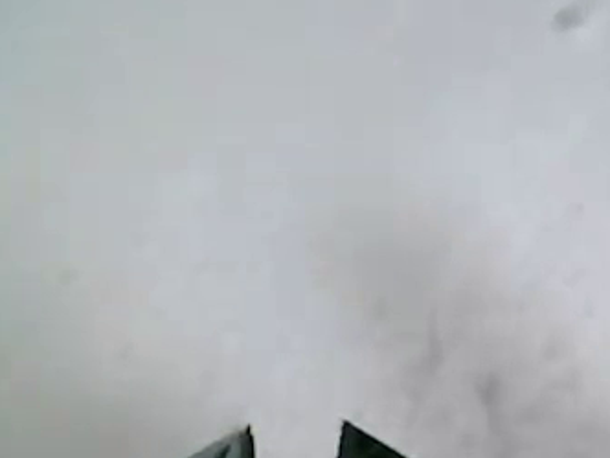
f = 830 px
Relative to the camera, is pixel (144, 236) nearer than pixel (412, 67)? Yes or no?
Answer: yes
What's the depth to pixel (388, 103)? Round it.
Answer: Approximately 33 centimeters.
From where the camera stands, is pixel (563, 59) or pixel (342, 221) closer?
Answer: Pixel (342, 221) is closest.
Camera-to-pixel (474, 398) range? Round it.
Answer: Roughly 24 centimeters.
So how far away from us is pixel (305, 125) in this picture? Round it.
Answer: That's 32 centimeters.
